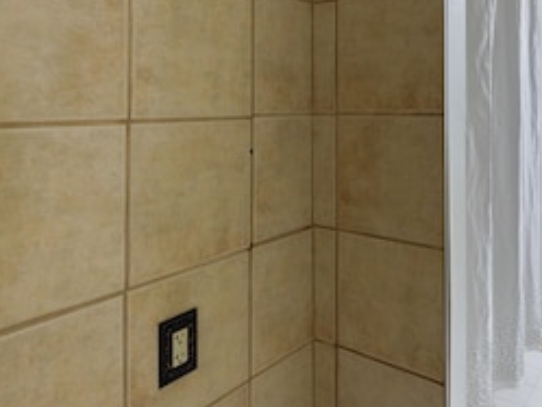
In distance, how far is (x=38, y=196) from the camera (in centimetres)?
75

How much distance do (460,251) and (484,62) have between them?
731mm

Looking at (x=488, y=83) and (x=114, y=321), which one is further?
(x=488, y=83)

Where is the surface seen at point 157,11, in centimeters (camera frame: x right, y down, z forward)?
(-20, -35, 84)

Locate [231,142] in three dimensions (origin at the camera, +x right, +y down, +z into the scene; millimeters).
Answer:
(-77, -140, 1024)

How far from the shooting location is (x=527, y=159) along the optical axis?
1.90 m

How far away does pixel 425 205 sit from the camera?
1.08m

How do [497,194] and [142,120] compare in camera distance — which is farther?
[497,194]

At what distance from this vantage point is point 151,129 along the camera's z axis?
880 mm

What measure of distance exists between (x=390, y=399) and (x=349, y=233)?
1.25ft

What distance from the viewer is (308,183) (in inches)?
48.4

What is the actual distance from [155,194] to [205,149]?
0.14 meters

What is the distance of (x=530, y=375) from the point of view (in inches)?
83.6

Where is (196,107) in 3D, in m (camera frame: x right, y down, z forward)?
(-0.14, -0.20, 0.94)

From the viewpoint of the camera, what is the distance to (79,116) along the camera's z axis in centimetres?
78

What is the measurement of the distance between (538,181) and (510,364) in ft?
2.50

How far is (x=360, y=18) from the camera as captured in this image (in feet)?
3.53

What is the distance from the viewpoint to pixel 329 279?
50.0 inches

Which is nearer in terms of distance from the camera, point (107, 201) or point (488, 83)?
point (107, 201)

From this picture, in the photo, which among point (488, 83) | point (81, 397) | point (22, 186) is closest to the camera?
point (22, 186)

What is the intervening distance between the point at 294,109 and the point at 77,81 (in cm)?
53

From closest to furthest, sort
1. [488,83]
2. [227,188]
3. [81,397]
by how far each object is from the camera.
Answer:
[81,397] → [227,188] → [488,83]

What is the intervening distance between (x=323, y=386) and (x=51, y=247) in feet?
2.68
